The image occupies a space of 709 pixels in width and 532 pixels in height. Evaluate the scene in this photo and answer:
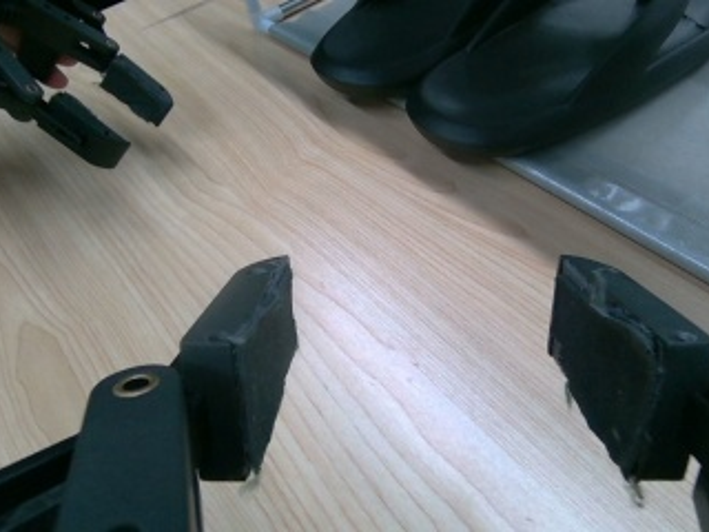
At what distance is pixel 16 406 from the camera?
0.234 meters

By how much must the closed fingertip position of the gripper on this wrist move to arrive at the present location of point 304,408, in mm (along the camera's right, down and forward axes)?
(-37, 56, 99)

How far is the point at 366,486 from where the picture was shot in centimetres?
18.8

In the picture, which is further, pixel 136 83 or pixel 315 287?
pixel 136 83

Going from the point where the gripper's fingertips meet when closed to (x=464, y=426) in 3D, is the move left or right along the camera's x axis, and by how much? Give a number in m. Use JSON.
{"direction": "right", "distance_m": 0.029}

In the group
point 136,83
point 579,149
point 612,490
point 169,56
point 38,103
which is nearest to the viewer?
point 612,490

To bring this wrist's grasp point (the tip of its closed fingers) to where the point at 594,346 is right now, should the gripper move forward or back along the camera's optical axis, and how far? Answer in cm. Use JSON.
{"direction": "back", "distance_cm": 3.1}

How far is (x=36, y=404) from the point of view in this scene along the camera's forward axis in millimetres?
233

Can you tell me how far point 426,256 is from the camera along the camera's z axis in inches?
9.84

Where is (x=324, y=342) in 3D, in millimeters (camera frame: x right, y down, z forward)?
(-14, 36, 229)

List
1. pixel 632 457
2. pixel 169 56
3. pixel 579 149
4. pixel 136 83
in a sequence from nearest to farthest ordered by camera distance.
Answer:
pixel 632 457, pixel 579 149, pixel 136 83, pixel 169 56

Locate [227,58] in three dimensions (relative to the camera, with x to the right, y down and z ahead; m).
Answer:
(-0.103, -0.169, 0.398)

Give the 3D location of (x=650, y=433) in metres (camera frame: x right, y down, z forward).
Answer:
(0.044, 0.025, 0.069)

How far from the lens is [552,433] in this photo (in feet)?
0.618

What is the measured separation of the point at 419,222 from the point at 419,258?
0.024 m

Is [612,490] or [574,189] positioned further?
[574,189]

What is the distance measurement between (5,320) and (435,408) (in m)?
0.231

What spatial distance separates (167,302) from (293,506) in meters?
0.125

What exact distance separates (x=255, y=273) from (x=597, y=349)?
0.207 feet

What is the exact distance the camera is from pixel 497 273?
0.778 ft

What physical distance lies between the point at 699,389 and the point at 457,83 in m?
0.241

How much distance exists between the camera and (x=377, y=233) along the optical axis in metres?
0.264

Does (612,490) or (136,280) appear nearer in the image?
(612,490)

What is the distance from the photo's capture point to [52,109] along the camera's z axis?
9.89 inches

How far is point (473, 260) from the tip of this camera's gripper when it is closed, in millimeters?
140

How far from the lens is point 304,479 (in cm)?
19.3

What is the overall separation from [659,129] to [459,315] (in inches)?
6.88
